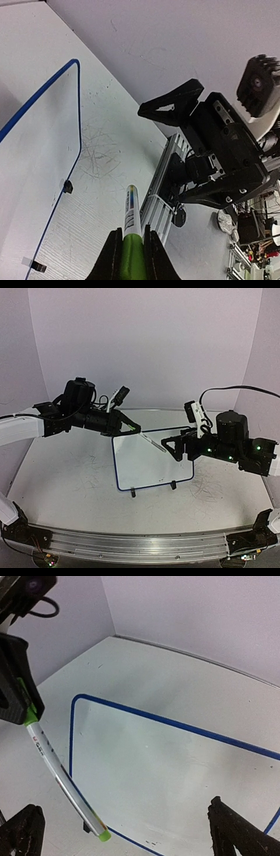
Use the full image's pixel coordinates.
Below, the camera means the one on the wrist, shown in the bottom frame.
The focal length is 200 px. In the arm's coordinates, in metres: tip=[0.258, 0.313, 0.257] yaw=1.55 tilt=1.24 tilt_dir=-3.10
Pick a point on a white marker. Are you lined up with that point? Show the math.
White marker: at (61, 777)
Spot straight below the gripper: (157, 855)
Gap right in the picture ≈ -0.047 m
Gap up in the picture ≈ 0.031 m
Picture right, in the arm's axes = (cos(yaw), sin(yaw)) = (cos(1.55), sin(1.55)) = (0.021, 1.000)
Picture up, in the arm's axes = (-sin(yaw), cos(yaw)) = (-1.000, 0.021)
Move = gap right × picture right + gap up × picture up = -0.047 × (0.021, 1.000) + 0.031 × (-1.000, 0.021) = (-0.032, -0.046) m
Goal = tip + move = (0.258, 0.313) + (-0.032, -0.046) = (0.226, 0.267) m
Length of the move = √((-0.032)² + (-0.046)²) = 0.056 m
Lined up (within 0.02 m)? 0.056 ≥ 0.02, so no
